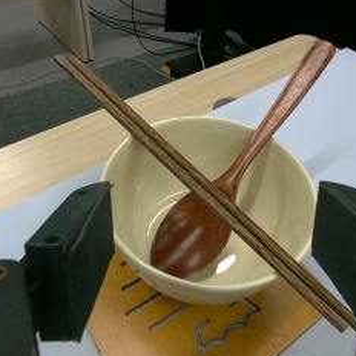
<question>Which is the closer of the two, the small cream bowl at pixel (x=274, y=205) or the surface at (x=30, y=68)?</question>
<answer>small cream bowl at pixel (x=274, y=205)</answer>
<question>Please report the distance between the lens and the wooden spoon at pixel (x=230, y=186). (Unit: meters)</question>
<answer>0.207</answer>
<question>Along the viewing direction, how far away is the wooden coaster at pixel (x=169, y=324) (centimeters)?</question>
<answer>19.6</answer>
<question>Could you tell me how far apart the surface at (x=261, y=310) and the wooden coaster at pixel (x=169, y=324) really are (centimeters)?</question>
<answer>5.8</answer>
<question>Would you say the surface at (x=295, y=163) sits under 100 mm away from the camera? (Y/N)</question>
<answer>N</answer>
